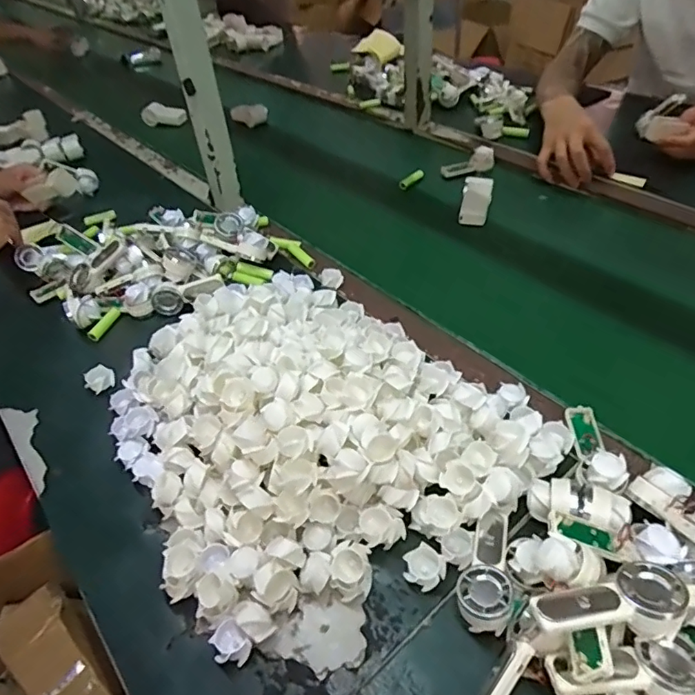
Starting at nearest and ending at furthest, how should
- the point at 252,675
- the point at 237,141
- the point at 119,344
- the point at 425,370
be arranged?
the point at 252,675, the point at 425,370, the point at 119,344, the point at 237,141

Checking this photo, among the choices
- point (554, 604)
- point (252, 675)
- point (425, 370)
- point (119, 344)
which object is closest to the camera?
point (554, 604)

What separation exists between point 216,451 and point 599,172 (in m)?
0.73

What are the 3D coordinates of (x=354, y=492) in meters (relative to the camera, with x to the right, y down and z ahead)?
(0.006, 0.124, 0.449)

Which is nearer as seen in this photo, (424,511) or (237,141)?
(424,511)

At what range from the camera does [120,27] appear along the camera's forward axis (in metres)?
2.40

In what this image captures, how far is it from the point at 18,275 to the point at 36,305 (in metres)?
0.10

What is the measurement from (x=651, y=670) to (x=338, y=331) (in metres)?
0.34

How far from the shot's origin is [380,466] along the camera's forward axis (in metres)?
0.43

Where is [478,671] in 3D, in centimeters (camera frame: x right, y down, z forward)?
(9.2, 22.7, 36.9)

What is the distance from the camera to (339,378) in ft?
1.58

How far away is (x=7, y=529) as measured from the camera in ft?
3.18

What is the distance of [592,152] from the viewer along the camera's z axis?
822mm

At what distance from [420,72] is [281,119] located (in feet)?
1.31

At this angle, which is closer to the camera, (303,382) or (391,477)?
(391,477)

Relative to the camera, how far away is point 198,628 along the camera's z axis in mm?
407

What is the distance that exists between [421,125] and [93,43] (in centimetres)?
147.7

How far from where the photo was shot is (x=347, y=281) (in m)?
0.69

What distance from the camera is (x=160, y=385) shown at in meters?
0.53

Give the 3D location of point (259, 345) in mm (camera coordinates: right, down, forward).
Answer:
(-87, -2, 521)

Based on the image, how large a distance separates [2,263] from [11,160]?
1.435 feet

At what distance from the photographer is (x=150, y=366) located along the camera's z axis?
57.7 centimetres

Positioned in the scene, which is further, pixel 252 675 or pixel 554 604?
pixel 252 675
